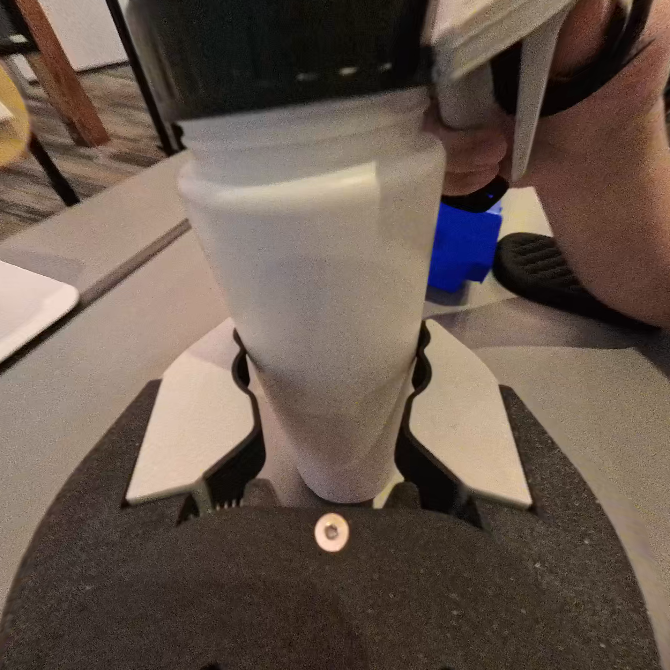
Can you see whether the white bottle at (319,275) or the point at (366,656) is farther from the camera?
the white bottle at (319,275)
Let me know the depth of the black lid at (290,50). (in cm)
about 4.2 cm
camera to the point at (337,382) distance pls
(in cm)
about 9.1 cm
